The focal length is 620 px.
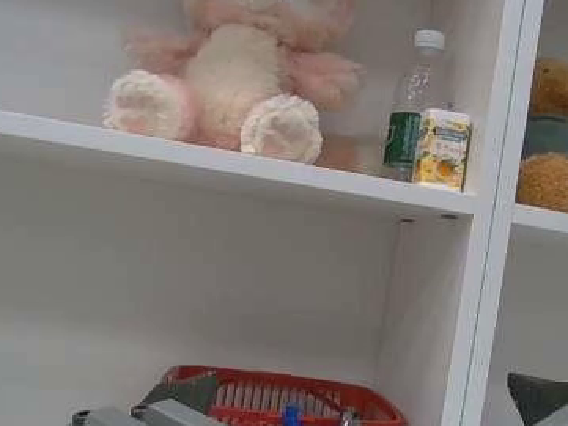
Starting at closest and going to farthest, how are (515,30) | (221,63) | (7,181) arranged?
(515,30) < (221,63) < (7,181)

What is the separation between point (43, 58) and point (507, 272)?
630 millimetres

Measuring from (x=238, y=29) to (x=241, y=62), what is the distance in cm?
4.3

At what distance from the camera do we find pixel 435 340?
58.7 cm

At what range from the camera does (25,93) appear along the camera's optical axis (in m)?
0.742

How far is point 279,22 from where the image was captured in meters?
0.660

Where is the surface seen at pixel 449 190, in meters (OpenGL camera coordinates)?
(0.157, 0.021, -0.576)

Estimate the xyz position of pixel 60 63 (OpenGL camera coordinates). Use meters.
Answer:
(-0.257, 0.172, -0.746)

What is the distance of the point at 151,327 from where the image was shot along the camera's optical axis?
2.445 feet

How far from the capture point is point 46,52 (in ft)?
2.445

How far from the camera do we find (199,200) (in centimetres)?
75.6

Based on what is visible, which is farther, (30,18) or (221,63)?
(30,18)

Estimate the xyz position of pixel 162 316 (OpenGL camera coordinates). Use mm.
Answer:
(-143, -125, -747)

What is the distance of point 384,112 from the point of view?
77.8 centimetres

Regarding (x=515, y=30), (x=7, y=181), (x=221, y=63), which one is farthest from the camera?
(x=7, y=181)

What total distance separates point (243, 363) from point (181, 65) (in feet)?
1.168

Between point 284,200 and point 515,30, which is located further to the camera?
point 284,200

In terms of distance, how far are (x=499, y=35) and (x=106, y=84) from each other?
1.469 feet

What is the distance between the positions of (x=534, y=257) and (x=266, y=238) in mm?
358

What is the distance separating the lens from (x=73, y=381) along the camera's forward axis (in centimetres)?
73.3

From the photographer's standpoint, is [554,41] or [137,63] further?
[554,41]

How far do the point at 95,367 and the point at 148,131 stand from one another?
0.327 metres

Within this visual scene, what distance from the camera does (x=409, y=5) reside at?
0.790 meters
